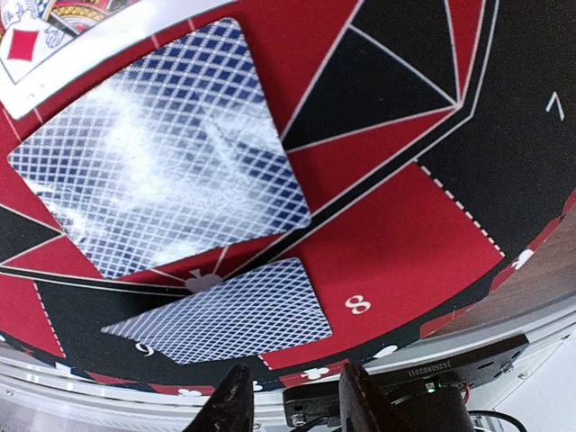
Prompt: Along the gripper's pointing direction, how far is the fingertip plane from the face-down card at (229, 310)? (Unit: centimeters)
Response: 2.8cm

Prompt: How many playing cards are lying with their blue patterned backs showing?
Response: There are two cards with their blue backs showing.

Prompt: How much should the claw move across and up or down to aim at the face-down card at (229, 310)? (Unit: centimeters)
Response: left 2.6cm, then up 0.5cm

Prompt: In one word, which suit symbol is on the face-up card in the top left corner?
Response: Diamond

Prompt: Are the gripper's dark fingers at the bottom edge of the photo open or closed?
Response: Open, with a gap

